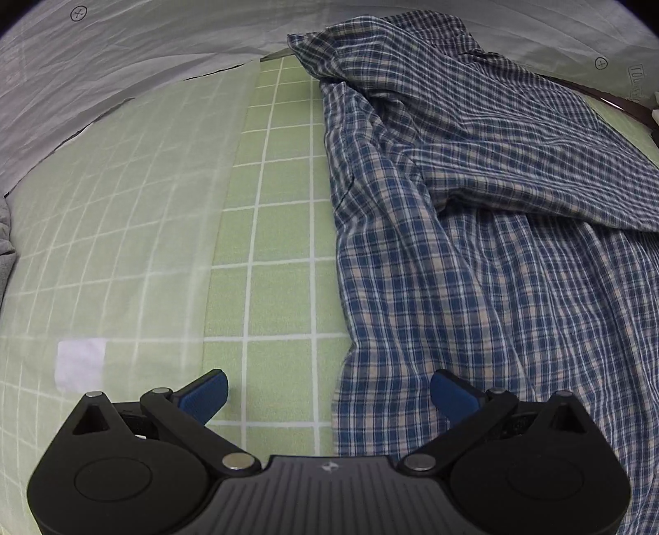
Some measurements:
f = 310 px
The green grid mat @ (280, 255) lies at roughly 182 mm from the camera.
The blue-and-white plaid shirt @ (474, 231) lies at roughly 171 mm from the camera.
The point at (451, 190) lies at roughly 158 mm from the camera.
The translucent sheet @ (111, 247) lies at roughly 199 mm from the camera.
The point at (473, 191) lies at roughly 157 mm from the camera.
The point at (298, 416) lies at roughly 146 mm from the camera.
